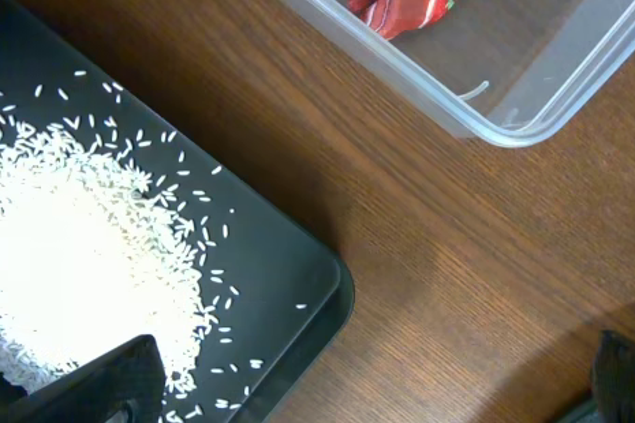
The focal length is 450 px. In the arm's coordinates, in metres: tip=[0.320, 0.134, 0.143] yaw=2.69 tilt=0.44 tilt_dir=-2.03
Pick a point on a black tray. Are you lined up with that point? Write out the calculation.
Black tray: at (4, 53)
Going straight down, the gripper lands at: (378, 255)
Gap right in the image ~ -0.202 m
Gap up in the image ~ 0.108 m
Image right, in the arm's axes = (cos(yaw), sin(yaw)) = (cos(2.69), sin(2.69)) = (-0.900, 0.436)
Image up, in the arm's axes = (-sin(yaw), cos(yaw)) = (-0.436, -0.900)
Move = gap right * image right + gap up * image up = -0.202 * (-0.900, 0.436) + 0.108 * (-0.436, -0.900) = (0.135, -0.185) m
New position = tip + move = (0.320, 0.134) + (0.135, -0.185) = (0.455, -0.051) m
Length of the move = sqrt(0.135**2 + (-0.185)**2) = 0.229 m
Lined up (within 0.02 m)? 0.229 >= 0.02, so no
